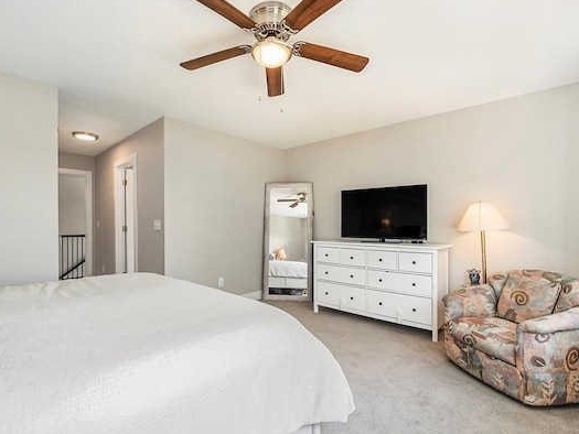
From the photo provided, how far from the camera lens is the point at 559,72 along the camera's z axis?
99.9 inches

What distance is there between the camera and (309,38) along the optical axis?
2059 millimetres

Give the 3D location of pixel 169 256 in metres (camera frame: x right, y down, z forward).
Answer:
(-1.42, 0.46, 3.41)

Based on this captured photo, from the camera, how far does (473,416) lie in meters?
1.79

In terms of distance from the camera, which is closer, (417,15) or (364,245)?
(417,15)

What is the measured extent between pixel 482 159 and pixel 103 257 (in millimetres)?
5676

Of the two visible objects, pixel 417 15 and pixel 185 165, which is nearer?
pixel 417 15

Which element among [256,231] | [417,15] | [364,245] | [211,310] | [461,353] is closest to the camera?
[211,310]

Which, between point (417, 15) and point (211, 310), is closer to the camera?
point (211, 310)

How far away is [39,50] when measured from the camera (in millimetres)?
2092

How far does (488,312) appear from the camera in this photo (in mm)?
2573

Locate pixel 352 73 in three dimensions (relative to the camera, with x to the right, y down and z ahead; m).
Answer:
(0.51, -1.19, 2.48)

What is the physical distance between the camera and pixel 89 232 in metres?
5.21

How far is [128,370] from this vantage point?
82 cm

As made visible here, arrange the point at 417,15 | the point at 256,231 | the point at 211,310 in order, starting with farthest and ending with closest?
the point at 256,231, the point at 417,15, the point at 211,310

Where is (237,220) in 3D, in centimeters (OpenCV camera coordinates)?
(-76, 6, 423)

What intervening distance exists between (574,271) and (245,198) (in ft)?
12.0

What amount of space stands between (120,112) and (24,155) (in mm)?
1131

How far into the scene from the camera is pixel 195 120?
11.8 ft

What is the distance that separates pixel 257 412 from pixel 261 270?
3521 mm

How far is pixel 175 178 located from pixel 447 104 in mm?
3126

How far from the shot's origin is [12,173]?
238cm

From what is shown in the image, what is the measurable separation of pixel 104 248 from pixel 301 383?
4.94 meters
